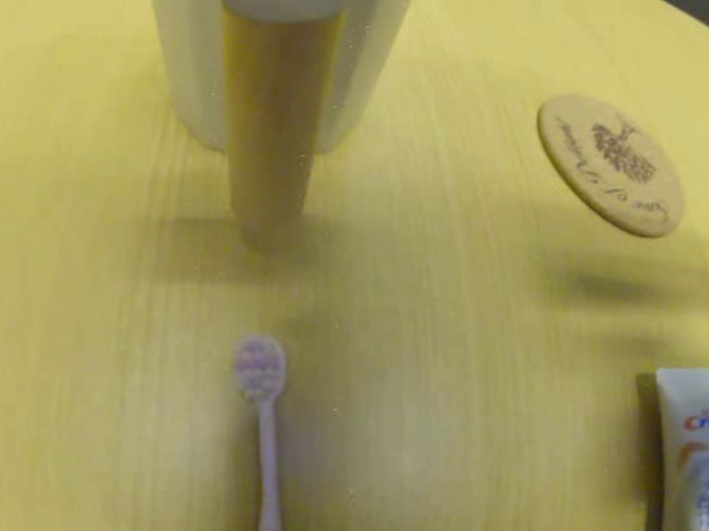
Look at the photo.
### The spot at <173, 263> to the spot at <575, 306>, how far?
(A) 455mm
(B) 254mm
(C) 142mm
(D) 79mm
(C)

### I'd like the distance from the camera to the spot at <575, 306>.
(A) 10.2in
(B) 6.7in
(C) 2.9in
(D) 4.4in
(B)

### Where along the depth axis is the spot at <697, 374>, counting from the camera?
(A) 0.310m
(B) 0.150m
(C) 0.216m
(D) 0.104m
(B)

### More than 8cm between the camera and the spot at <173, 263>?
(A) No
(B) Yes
(B)

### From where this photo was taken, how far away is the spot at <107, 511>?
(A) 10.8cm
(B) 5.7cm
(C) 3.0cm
(A)

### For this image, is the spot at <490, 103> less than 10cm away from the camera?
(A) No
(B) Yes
(A)

